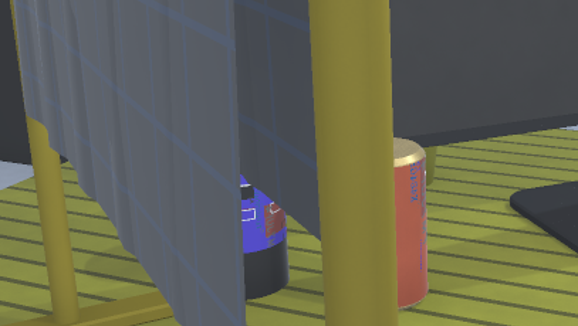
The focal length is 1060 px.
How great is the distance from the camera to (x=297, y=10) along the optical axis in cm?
31.0

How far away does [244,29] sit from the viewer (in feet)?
1.172

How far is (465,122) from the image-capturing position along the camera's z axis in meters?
0.877

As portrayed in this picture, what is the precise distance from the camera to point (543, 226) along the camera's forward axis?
93.4cm

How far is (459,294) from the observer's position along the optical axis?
82.5 centimetres

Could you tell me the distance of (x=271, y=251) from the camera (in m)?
0.839

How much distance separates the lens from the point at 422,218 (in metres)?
0.793

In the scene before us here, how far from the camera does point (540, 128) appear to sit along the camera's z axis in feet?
2.952

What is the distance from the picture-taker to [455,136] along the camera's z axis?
0.879 meters
